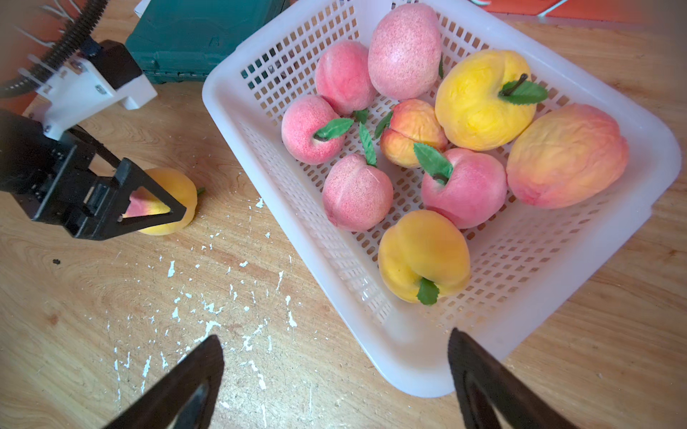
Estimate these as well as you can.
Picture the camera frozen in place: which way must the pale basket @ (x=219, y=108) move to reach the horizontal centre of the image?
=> Right
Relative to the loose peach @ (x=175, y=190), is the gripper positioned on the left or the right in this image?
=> Right
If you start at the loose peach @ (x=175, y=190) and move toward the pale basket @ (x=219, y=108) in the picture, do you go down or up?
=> Up
